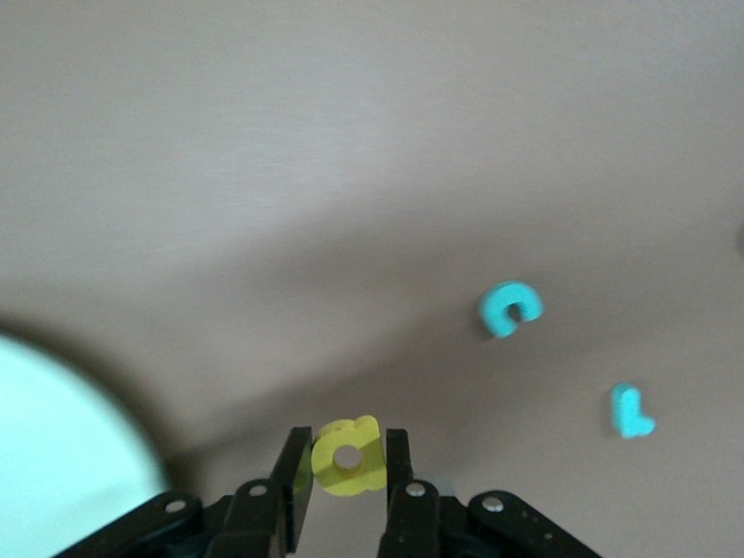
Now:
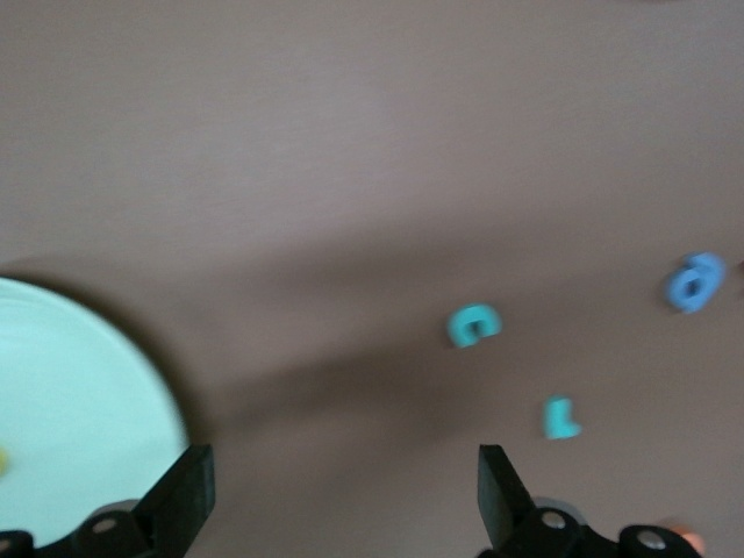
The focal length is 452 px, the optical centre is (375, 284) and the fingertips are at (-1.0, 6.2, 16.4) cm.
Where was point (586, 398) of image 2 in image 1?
[657, 384]
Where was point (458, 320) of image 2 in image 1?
[492, 304]
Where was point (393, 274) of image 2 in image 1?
[405, 256]
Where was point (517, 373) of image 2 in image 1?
[571, 362]
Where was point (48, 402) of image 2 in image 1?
out of view
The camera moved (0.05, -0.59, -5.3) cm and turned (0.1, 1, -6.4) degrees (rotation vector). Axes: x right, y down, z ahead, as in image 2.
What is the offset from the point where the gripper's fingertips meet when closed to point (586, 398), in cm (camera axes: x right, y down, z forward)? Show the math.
Match in image 1: (657, 384)
Lens distortion: small
Corrected for the turn = (657, 384) rotated by (-0.1, -1, 6.4) degrees = (634, 414)
Disparity in x = 634 - 586 = 48 px
Pixels from centre = 634 - 375 = 259 px
Depth = (focal length * move right - pixels from centre * move ahead) / disparity = (452 * 0.05 - 259 * (-5.3)) / 48 = (22.6 - (-1372.7)) / 48 = 1395.3 / 48 = 29.1 cm
Right of the camera ≈ 13.7 cm
Down from the camera ≈ 7.4 cm
Offset = (right, down, depth) - fingertips = (13.7, 7.4, 29.1) - (-1.0, 6.2, 16.4) = (14.7, 1.2, 12.7) cm
Between the fingers? no
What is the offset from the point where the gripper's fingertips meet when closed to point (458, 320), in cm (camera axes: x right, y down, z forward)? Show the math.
Match in image 1: (492, 304)
Lens distortion: small
Corrected for the turn = (492, 304) rotated by (-0.1, -1, 6.4) degrees = (481, 317)
Disparity in x = 481 - 458 = 23 px
Pixels from centre = 481 - 375 = 106 px
Depth = (focal length * move right - pixels from centre * move ahead) / disparity = (452 * 0.05 - 106 * (-5.3)) / 23 = (22.6 - (-561.8)) / 23 = 584.4 / 23 = 25.4 cm
Right of the camera = (x - centre x) * depth / focal length = (458 - 375) * 25.4 / 452 = 4.7 cm
Down from the camera = (y - centre y) * depth / focal length = (320 - 284) * 25.4 / 452 = 2.0 cm
Offset = (right, down, depth) - fingertips = (4.7, 2.0, 25.4) - (-1.0, 6.2, 16.4) = (5.7, -4.2, 9.0) cm
Between the fingers? no
